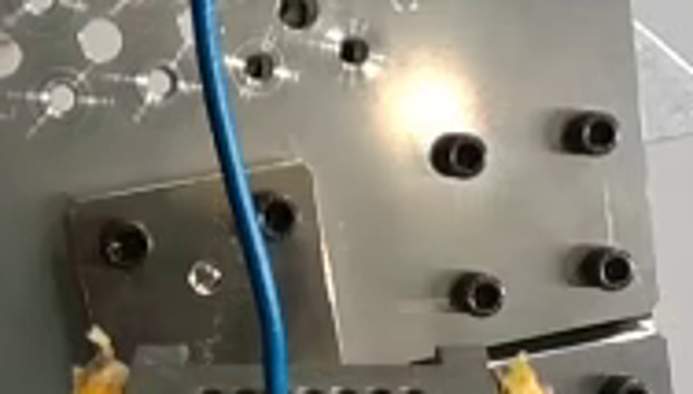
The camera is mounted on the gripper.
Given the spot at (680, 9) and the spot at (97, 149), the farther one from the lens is the spot at (680, 9).
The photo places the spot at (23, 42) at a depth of 216mm.
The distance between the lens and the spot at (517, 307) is 245mm.
